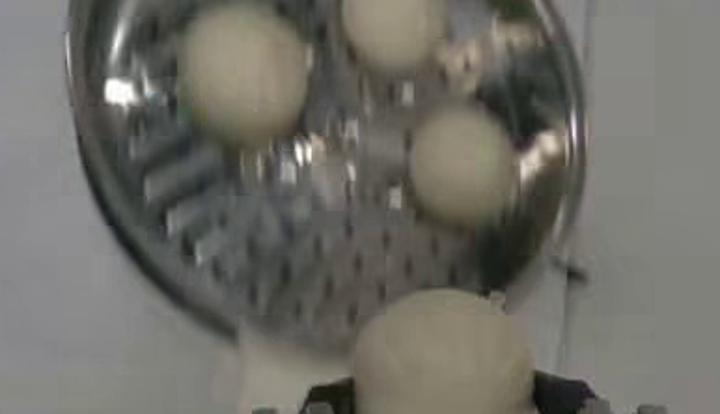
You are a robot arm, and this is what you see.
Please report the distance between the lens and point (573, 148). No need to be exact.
38 cm
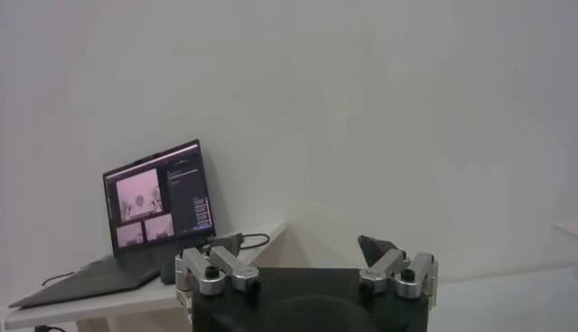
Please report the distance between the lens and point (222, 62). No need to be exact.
78 cm
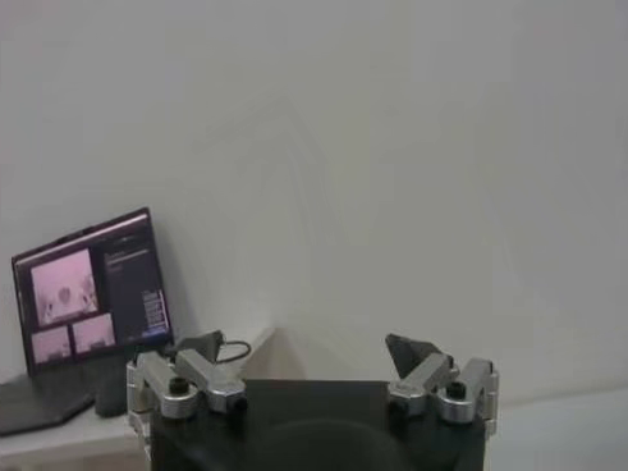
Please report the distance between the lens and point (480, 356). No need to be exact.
65 cm
